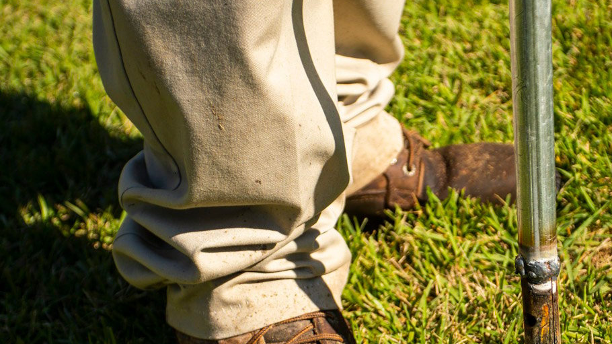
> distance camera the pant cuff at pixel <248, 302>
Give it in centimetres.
The camera is 68.9 centimetres from the pant cuff at pixel <248, 302>.
